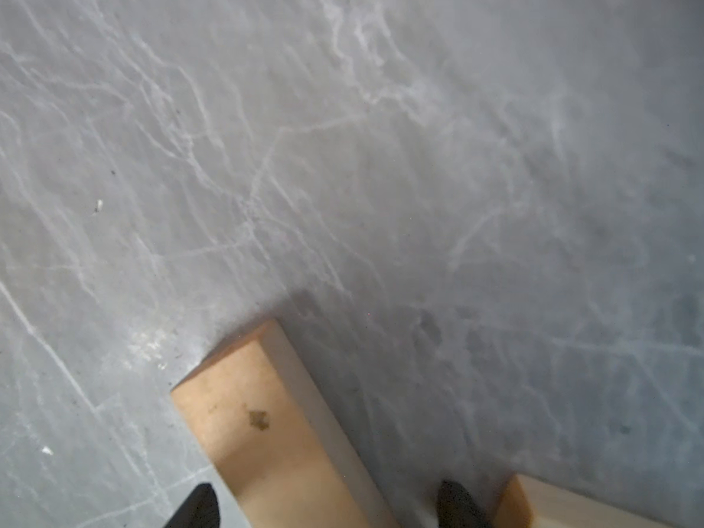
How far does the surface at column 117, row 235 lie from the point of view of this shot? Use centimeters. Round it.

~9 cm

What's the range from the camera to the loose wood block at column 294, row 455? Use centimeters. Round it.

~8 cm

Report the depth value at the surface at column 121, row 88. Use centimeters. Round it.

~9 cm

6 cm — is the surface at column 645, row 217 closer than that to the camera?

No

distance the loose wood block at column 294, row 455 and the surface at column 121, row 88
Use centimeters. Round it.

~9 cm

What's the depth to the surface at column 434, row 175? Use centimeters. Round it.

~9 cm

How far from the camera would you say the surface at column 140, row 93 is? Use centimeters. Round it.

~9 cm

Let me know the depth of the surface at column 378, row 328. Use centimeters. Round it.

~9 cm

